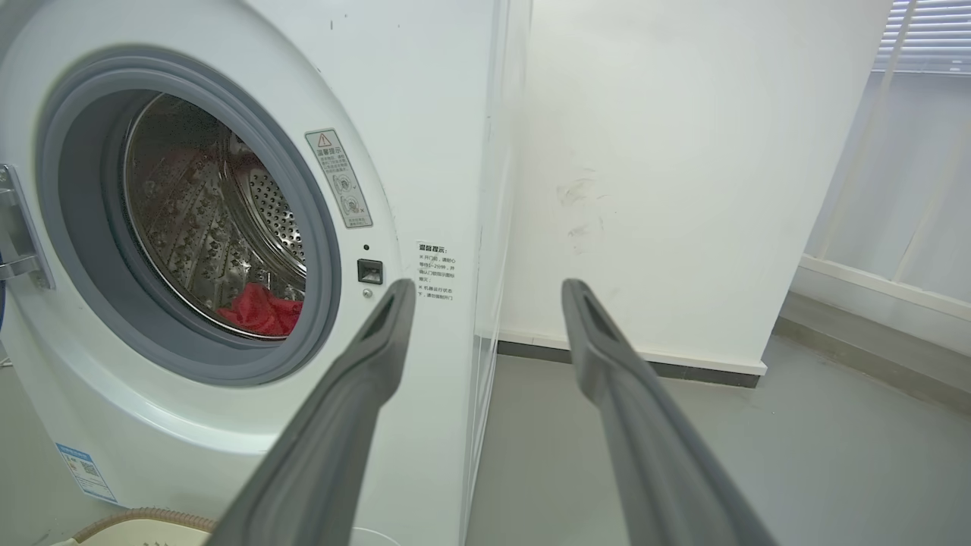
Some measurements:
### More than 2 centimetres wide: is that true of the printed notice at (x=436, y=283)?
Yes.

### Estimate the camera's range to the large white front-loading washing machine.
28.8 centimetres.

